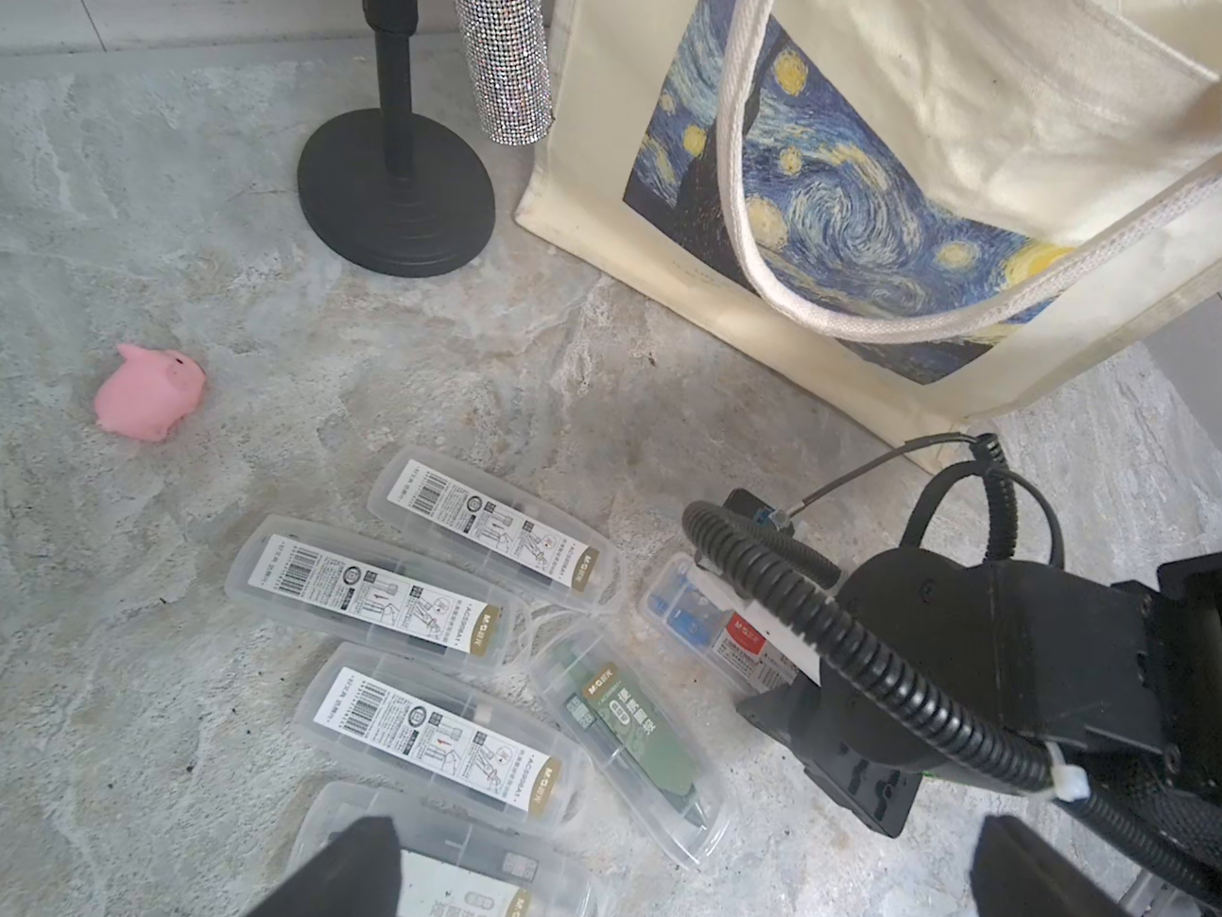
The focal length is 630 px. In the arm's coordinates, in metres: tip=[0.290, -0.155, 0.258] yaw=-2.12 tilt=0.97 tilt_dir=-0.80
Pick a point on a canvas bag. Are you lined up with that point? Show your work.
Canvas bag: at (990, 77)
Going straight down, the gripper lands at: (519, 816)
Offset right in the image ≈ 0.112 m
Offset up in the image ≈ 0.220 m
Image right, in the arm's axes = (cos(yaw), sin(yaw)) = (cos(-2.12), sin(-2.12)) = (-0.522, -0.853)
Image up, in the arm's axes = (-sin(yaw), cos(yaw)) = (0.853, -0.522)
Move = offset right * image right + offset up * image up = 0.112 * (-0.522, -0.853) + 0.220 * (0.853, -0.522) = (0.129, -0.210) m
New position = tip + move = (0.290, -0.155) + (0.129, -0.210) = (0.419, -0.365) m
Length of the move = sqrt(0.129^2 + (-0.210)^2) = 0.246 m
Lined up (within 0.02 m)? 0.246 >= 0.02, so no
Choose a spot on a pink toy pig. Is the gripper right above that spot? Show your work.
Pink toy pig: at (149, 390)
Going straight down, the gripper lands at: (519, 816)
Offset right in the image ≈ -0.189 m
Offset up in the image ≈ 0.167 m
Image right, in the arm's axes = (cos(yaw), sin(yaw)) = (cos(-2.12), sin(-2.12)) = (-0.522, -0.853)
Image up, in the arm's axes = (-sin(yaw), cos(yaw)) = (0.853, -0.522)
Move = offset right * image right + offset up * image up = -0.189 * (-0.522, -0.853) + 0.167 * (0.853, -0.522) = (0.241, 0.074) m
New position = tip + move = (0.290, -0.155) + (0.241, 0.074) = (0.531, -0.081) m
Length of the move = sqrt(0.241^2 + 0.074^2) = 0.252 m
Lined up (within 0.02 m)? 0.252 >= 0.02, so no
